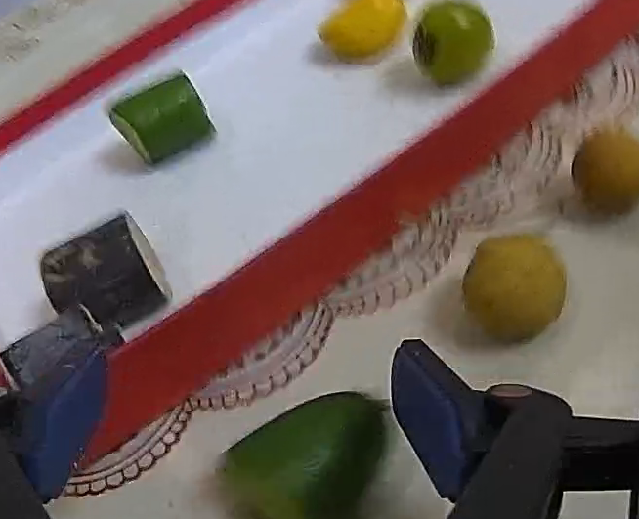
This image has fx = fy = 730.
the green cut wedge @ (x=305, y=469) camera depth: 163 millimeters
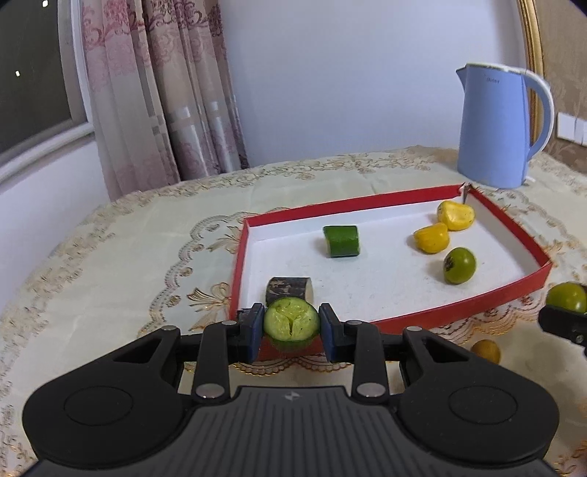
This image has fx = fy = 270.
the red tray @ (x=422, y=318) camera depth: 185 millimeters
